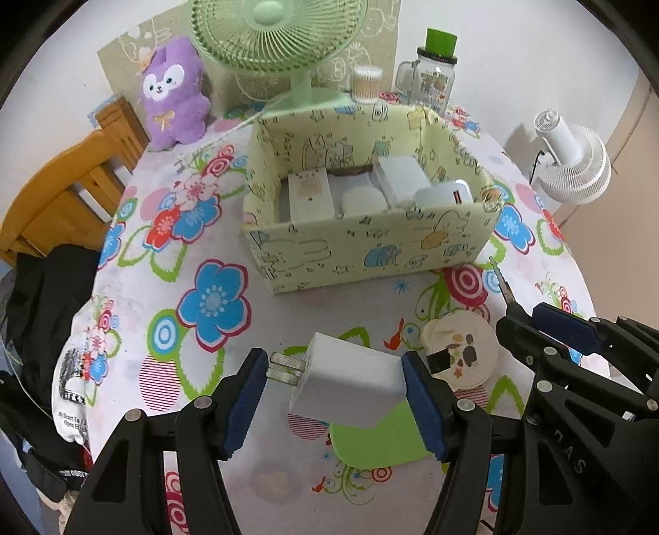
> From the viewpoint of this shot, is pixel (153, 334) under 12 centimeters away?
nope
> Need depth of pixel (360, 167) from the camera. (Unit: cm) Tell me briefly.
Along the camera's viewing axis, pixel (360, 167) is 28.4 centimeters out.
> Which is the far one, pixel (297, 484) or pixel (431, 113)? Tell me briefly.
Between pixel (297, 484) and pixel (431, 113), the object deeper in the scene is pixel (431, 113).
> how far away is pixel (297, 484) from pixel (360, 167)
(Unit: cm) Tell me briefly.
Taking depth into account, pixel (360, 167) and pixel (297, 484) are 34.3 centimeters apart.
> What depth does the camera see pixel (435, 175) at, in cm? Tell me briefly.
The z-distance from the camera to pixel (435, 175) is 24.4 centimeters.
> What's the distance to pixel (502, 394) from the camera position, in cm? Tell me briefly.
The camera is separated from pixel (502, 394) by 19.3 centimeters.
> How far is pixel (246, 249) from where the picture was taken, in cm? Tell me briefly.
In camera coordinates, pixel (246, 249) has a depth of 26.1 centimeters.
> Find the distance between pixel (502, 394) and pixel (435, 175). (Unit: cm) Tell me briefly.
The real-world distance between pixel (502, 394) and pixel (435, 175) is approximately 24.2 centimeters.
